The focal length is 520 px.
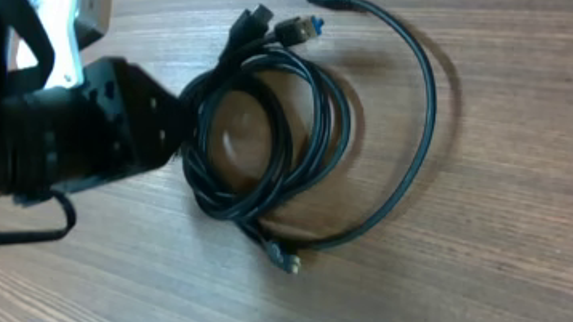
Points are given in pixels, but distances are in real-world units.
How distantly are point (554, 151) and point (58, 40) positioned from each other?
284 mm

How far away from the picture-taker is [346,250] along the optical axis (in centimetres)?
33.9

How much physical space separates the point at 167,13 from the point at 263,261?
230 mm

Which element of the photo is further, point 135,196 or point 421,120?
point 135,196

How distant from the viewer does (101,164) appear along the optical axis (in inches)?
11.43

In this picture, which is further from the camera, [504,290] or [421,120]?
[421,120]

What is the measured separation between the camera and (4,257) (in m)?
0.499

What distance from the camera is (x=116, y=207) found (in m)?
0.439

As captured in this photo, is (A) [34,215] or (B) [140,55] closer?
(B) [140,55]

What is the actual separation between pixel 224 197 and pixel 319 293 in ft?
0.312

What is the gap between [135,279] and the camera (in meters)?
0.417

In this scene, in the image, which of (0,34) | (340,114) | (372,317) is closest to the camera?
(0,34)

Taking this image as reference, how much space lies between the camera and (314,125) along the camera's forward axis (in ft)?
1.155

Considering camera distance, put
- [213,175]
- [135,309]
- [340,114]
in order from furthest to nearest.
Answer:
[135,309]
[213,175]
[340,114]

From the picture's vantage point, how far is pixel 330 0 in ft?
1.202

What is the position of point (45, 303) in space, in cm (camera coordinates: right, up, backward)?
(-22.4, -13.2, -46.1)

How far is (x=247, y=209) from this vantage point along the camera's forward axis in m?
0.360

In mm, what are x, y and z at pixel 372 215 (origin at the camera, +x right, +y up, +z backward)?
(54, -35, -332)

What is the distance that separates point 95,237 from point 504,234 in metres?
0.327

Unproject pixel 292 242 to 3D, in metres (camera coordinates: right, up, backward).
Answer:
(0.003, -0.057, -0.357)

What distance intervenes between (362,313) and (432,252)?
0.192 feet

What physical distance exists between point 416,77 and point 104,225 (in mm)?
283

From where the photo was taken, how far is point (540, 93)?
11.99 inches
